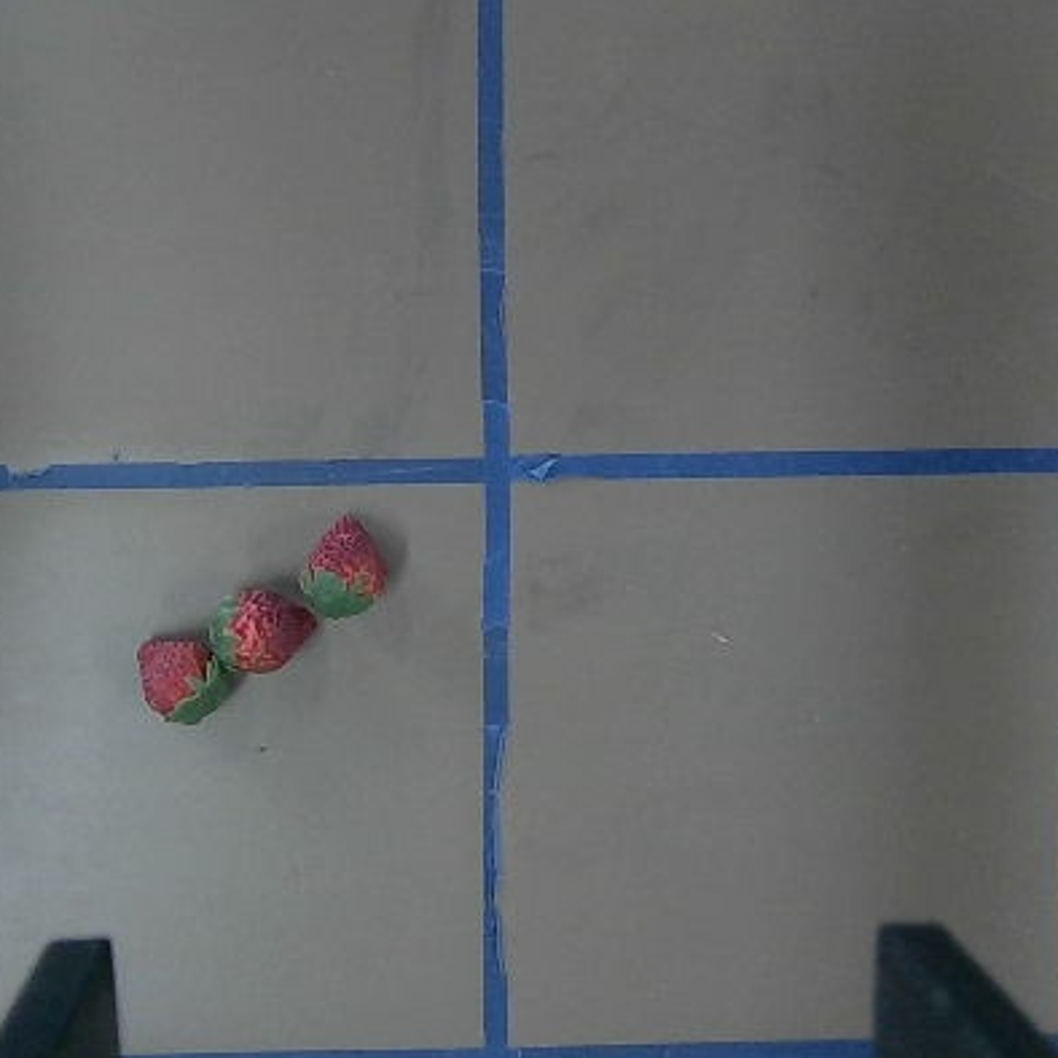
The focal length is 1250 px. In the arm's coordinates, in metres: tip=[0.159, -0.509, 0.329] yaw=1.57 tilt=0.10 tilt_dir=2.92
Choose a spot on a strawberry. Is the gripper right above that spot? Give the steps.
Strawberry: at (345, 575)
Where the gripper would land: (417, 654)
Offset right in the picture: about -0.027 m
Offset up in the picture: about 0.033 m
Picture right, in the arm's axes = (cos(yaw), sin(yaw)) = (cos(1.57), sin(1.57)) = (0.001, 1.000)
Picture up, in the arm's axes = (-sin(yaw), cos(yaw)) = (-1.000, 0.001)
Move = offset right * picture right + offset up * picture up = -0.027 * (0.001, 1.000) + 0.033 * (-1.000, 0.001) = (-0.033, -0.027) m
Goal = tip + move = (0.159, -0.509) + (-0.033, -0.027) = (0.126, -0.536) m
Distance to move = sqrt((-0.033)^2 + (-0.027)^2) = 0.043 m
Lined up (within 0.02 m)? 0.043 >= 0.02, so no
